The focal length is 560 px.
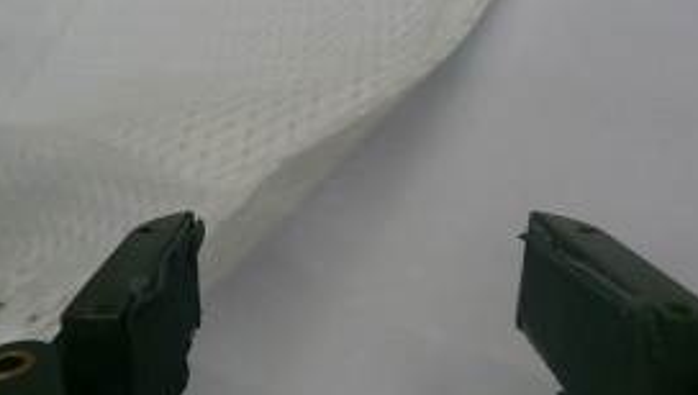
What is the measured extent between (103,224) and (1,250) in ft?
0.14

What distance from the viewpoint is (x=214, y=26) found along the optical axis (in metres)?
0.24

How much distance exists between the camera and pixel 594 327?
7.7 centimetres

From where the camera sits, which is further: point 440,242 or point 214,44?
point 214,44

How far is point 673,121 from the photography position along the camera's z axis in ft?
0.57

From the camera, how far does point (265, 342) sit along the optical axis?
158 millimetres

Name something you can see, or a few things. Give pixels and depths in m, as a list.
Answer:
- towel (155,78): 0.230 m

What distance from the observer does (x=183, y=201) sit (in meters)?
0.18

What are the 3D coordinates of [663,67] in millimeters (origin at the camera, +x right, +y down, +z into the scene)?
(98, -41, 183)

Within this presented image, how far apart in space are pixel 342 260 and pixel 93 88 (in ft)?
0.47

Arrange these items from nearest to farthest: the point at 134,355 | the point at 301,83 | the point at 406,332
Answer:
the point at 134,355
the point at 406,332
the point at 301,83

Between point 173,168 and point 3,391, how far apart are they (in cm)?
13.8

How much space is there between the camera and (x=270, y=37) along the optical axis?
0.23 m

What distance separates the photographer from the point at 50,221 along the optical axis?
0.20 meters

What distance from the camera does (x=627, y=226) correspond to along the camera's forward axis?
16.0 centimetres

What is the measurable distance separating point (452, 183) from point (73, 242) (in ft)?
0.43

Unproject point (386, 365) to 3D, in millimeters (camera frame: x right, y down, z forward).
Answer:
(10, 45, 150)

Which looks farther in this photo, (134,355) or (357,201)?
(357,201)
